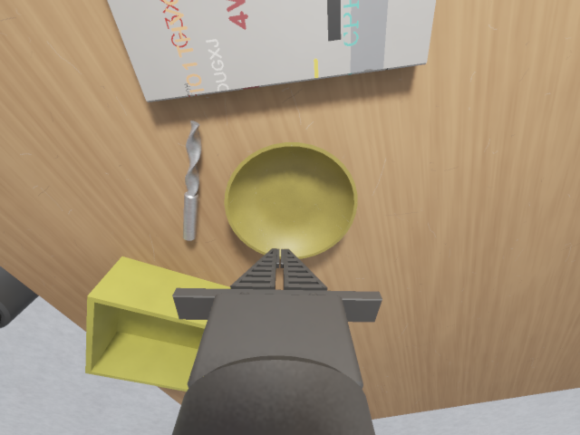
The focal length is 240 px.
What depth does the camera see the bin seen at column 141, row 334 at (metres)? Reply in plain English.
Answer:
The estimated depth of the bin seen at column 141, row 334 from the camera is 0.34 m.
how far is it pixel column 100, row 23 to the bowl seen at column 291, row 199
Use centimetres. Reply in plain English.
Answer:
Measured in 3D, the distance from pixel column 100, row 23 to the bowl seen at column 291, row 199 is 19 cm.
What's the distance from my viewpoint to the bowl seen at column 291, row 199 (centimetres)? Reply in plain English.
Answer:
Measured from the camera, the bowl seen at column 291, row 199 is 24 cm away.
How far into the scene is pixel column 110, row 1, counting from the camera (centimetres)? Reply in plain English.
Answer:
The z-distance from the camera to pixel column 110, row 1 is 15 cm.
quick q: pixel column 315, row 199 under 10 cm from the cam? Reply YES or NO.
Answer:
NO
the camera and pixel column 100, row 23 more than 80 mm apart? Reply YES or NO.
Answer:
YES
